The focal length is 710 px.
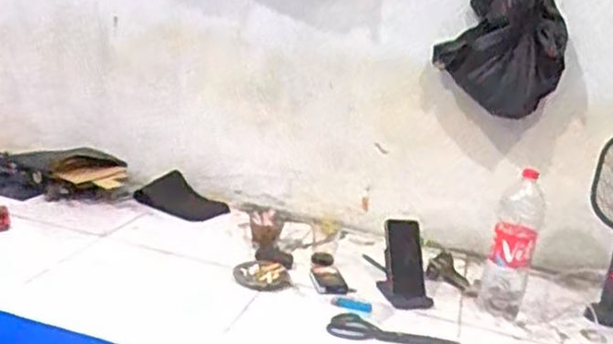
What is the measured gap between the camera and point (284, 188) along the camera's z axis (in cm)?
185.9

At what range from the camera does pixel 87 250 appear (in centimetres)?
146.5

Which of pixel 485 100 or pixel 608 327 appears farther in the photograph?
pixel 485 100

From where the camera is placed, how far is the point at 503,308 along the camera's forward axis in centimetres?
140.4

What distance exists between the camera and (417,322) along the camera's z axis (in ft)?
4.499

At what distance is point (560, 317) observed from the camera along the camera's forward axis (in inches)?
57.44

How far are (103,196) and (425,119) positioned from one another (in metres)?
0.789

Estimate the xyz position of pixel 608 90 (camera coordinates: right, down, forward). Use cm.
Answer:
(67.5, -18.2, 159.3)

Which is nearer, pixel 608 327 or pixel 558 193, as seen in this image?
pixel 608 327

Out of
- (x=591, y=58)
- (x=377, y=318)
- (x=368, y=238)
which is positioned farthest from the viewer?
(x=368, y=238)

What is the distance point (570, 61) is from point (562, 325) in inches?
22.97

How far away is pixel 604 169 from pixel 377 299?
54.2 centimetres

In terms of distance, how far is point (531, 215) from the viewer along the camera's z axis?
1340 millimetres

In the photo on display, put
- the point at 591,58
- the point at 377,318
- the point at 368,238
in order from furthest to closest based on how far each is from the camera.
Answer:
the point at 368,238
the point at 591,58
the point at 377,318

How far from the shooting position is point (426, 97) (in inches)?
64.65

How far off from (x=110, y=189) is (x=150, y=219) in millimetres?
130

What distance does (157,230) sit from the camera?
164.8cm

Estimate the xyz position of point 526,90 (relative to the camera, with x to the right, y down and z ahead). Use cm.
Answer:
(50.0, -18.5, 161.7)

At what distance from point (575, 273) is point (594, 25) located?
0.559m

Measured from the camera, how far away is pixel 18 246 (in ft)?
4.875

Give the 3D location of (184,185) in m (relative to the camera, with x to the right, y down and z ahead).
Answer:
(-0.309, 0.033, 1.793)

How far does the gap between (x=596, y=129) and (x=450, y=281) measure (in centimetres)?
48.6
